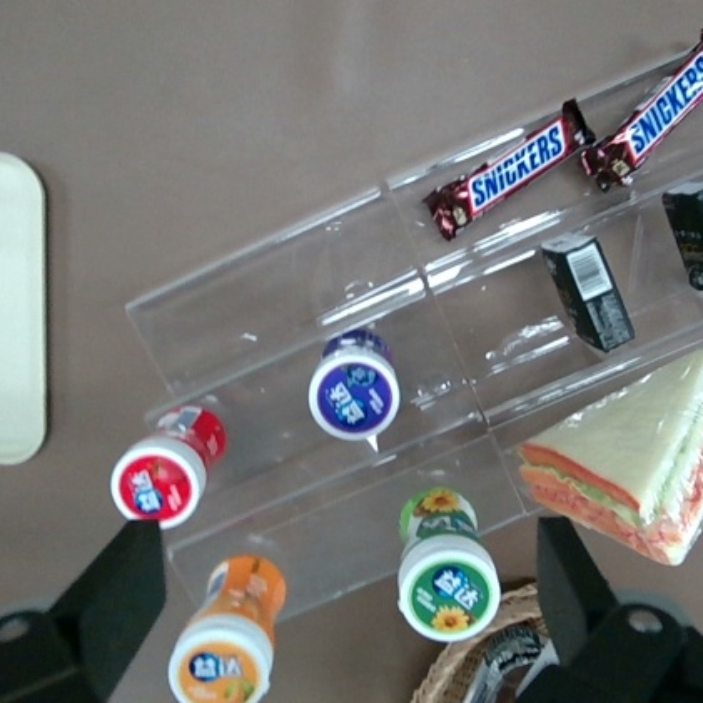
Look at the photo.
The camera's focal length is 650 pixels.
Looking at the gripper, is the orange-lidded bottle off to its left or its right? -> left
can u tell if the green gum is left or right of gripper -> right
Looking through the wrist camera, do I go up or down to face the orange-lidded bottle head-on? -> down
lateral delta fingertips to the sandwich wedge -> right 0.137 m
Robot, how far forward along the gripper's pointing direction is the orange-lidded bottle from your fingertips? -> 0.174 m
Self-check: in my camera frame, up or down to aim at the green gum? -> down
